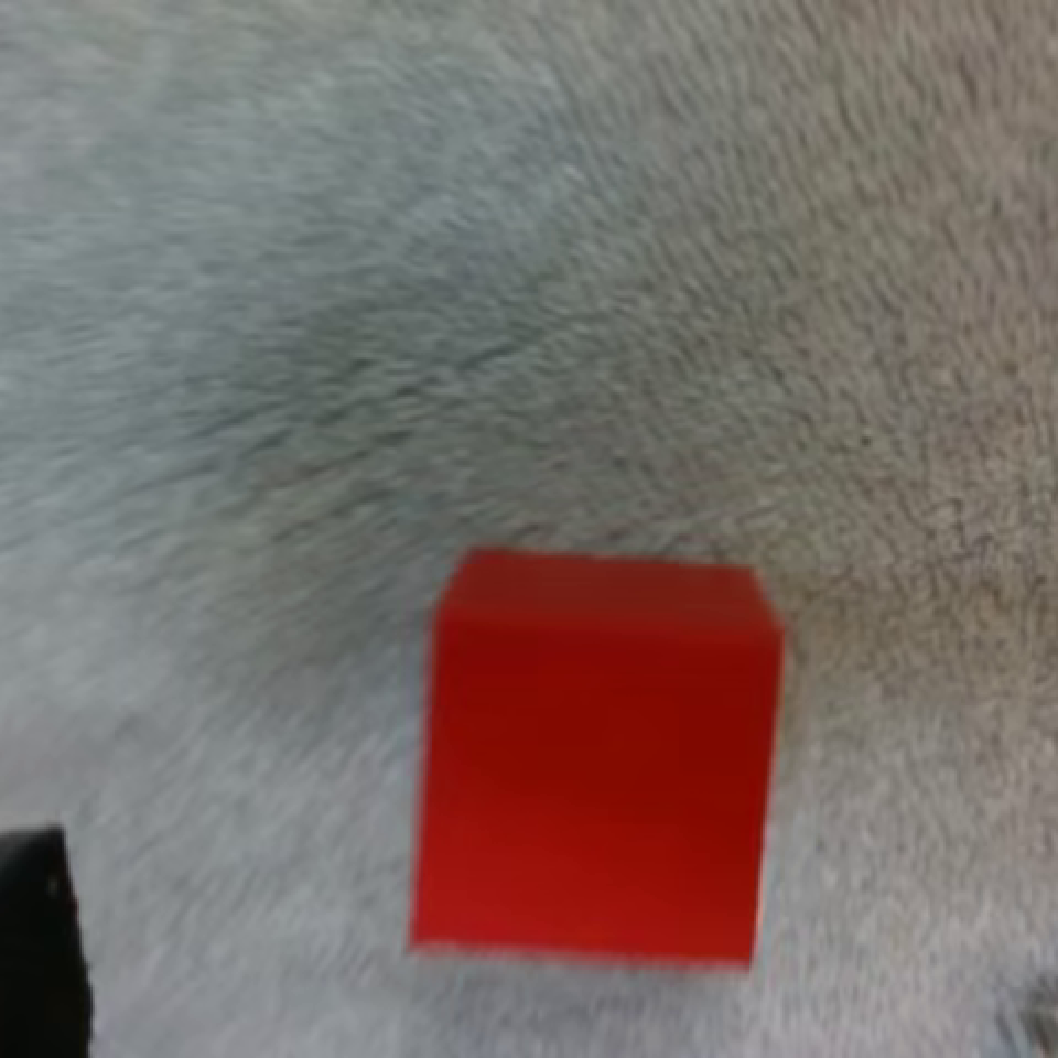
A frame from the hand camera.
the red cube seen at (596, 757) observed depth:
15.3 cm
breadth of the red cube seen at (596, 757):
4.0 cm
